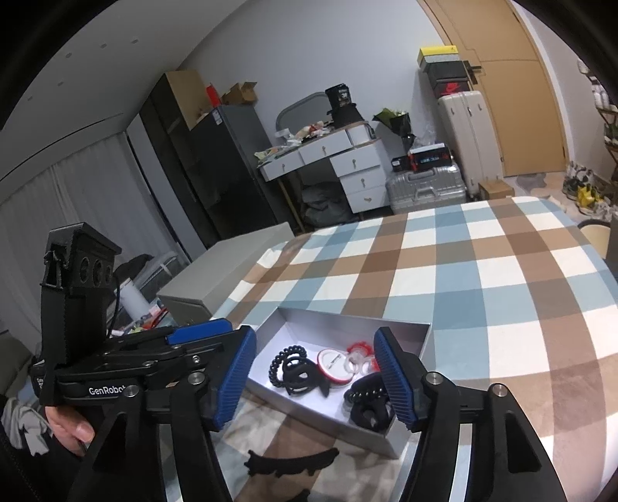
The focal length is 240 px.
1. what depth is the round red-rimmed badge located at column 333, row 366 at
Maybe 219 mm.
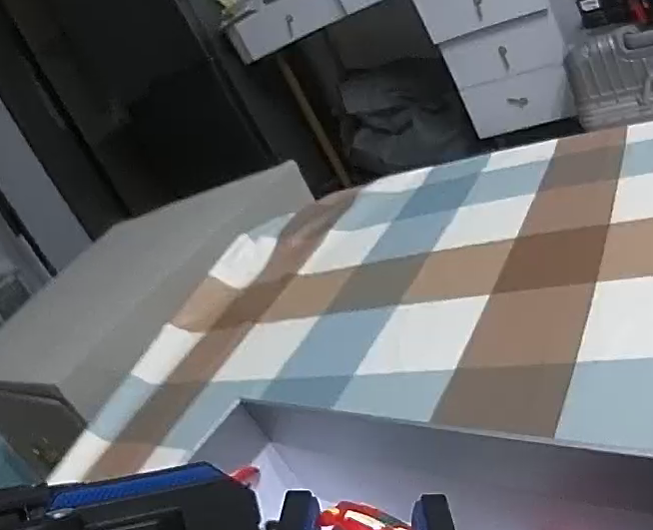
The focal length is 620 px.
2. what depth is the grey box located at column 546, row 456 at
Maybe 148 mm.
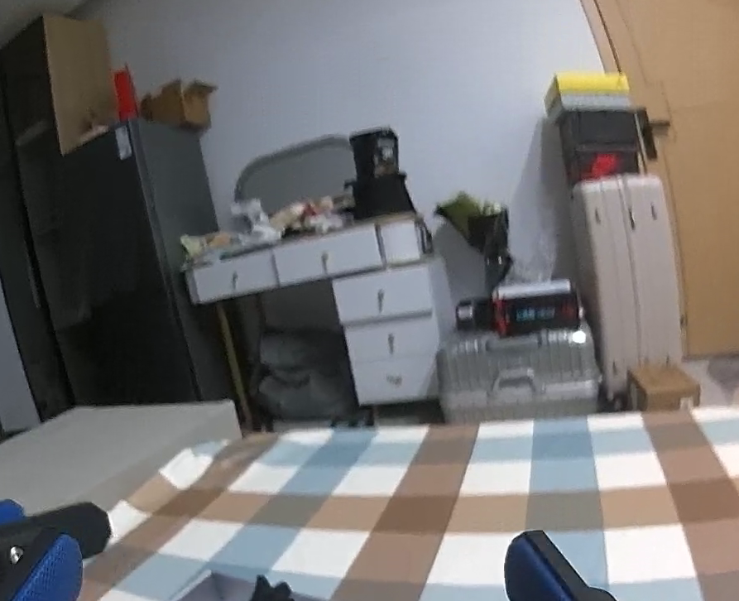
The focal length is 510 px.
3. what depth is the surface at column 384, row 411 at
Maybe 1850 mm.
